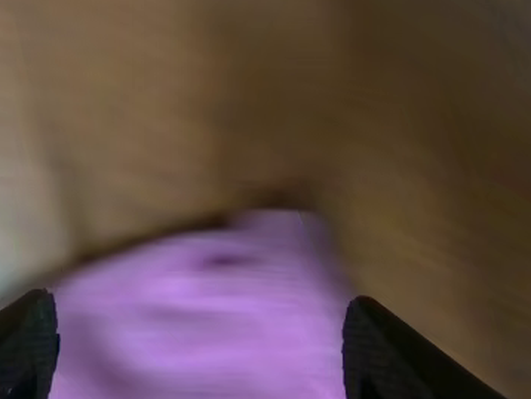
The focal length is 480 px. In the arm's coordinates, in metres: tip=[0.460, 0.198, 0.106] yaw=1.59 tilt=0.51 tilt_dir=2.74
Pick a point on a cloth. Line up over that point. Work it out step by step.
Cloth: pixel (200, 321)
Going straight down, the gripper lands at: (139, 247)
Offset right in the image ≈ 0.028 m
Offset up in the image ≈ -0.034 m
Image right, in the arm's axes = (cos(yaw), sin(yaw)) = (cos(1.59), sin(1.59)) = (-0.019, 1.000)
Image up, in the arm's axes = (-sin(yaw), cos(yaw)) = (-1.000, -0.019)
Move = offset right * image right + offset up * image up = 0.028 * (-0.019, 1.000) + (-0.034) * (-1.000, -0.019) = (0.033, 0.029) m
Goal = tip + move = (0.460, 0.198) + (0.033, 0.029) = (0.493, 0.227) m
Distance to move = sqrt(0.033^2 + 0.029^2) = 0.044 m
Lined up to begin with (within 0.02 m)? 0.044 >= 0.02, so no
